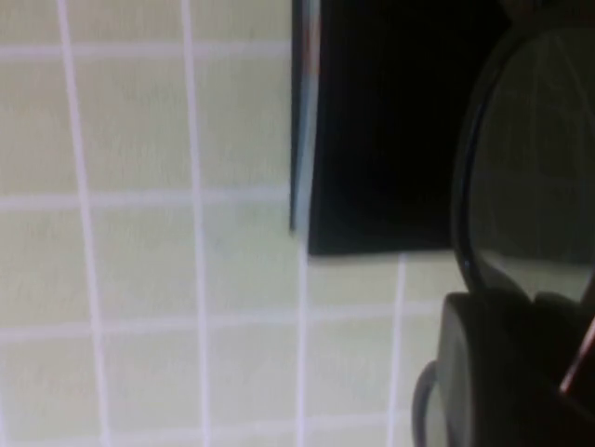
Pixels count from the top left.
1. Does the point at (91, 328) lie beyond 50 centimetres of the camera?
no
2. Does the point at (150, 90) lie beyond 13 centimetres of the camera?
yes
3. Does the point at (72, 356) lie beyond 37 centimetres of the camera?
no
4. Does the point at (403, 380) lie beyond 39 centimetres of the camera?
no
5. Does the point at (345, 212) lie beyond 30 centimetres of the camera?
no
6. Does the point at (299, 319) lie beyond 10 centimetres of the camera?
yes
